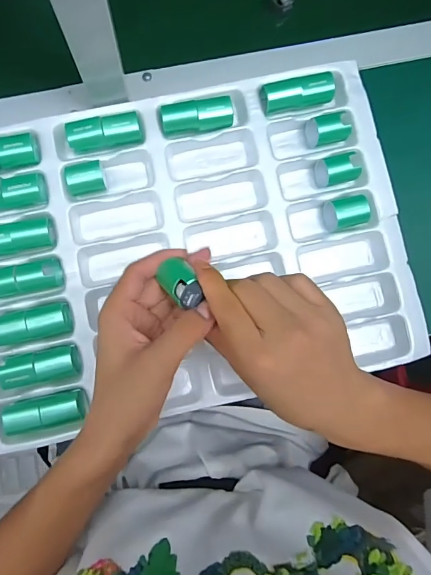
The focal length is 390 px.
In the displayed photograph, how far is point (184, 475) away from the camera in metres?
0.431

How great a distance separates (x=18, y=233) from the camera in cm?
35.6

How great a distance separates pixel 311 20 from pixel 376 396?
445 mm

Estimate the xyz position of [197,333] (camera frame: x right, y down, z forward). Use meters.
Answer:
(-0.013, 0.032, 0.270)

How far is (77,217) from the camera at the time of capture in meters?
0.384

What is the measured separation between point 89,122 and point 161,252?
168 mm

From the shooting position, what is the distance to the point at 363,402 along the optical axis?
0.929 feet

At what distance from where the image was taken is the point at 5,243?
1.163ft

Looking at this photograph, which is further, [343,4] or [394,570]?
[343,4]

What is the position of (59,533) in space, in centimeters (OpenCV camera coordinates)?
(-12.8, 20.0, 31.1)

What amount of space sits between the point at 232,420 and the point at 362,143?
1.217 ft

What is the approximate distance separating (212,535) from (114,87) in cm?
40.9

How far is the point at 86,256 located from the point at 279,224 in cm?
19.8

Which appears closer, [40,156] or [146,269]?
[146,269]

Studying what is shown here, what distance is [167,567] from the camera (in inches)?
11.59

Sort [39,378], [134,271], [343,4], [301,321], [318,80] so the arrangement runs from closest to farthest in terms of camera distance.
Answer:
[301,321] < [134,271] < [39,378] < [318,80] < [343,4]

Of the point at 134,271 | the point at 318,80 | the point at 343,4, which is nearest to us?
the point at 134,271

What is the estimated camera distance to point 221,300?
10.53 inches

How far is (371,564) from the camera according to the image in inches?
10.58

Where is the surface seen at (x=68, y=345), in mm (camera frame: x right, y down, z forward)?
(-143, 56, 366)

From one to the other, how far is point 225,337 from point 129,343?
69 millimetres

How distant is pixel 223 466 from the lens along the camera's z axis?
0.437 metres

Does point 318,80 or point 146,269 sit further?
point 318,80
